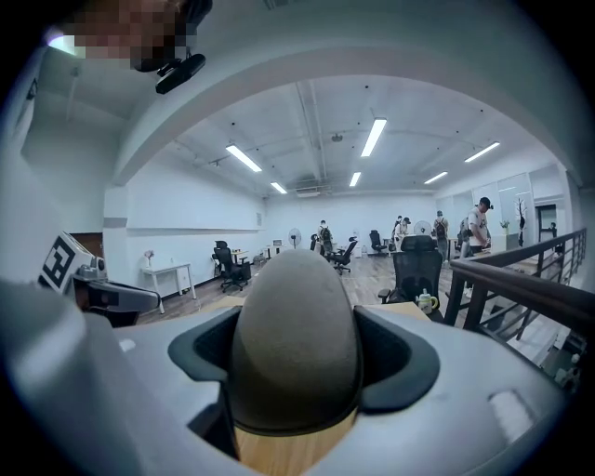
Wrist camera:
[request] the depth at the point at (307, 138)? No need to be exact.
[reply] Roughly 2.8 metres from the viewpoint.
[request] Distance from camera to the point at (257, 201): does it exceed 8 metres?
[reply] No.
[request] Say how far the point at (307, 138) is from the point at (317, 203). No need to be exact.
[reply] approx 3.3 metres
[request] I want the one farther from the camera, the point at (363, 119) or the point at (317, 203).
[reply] I'd go with the point at (317, 203).
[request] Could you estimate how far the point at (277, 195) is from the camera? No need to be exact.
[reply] Somewhere near 6.2 metres.
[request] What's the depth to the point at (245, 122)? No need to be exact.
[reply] Its depth is about 2.2 metres.
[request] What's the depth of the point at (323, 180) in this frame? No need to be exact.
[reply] Looks like 5.5 metres.
